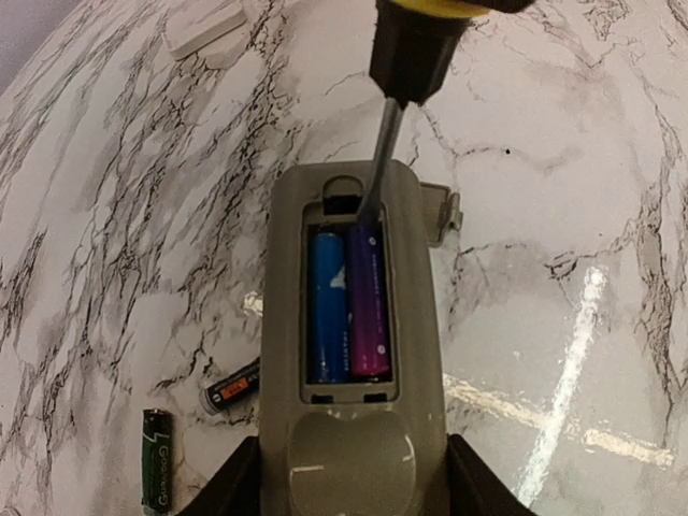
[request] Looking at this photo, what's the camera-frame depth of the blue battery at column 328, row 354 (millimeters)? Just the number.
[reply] 88
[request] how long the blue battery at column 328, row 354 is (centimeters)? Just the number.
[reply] 4
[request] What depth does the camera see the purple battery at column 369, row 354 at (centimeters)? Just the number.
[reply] 9
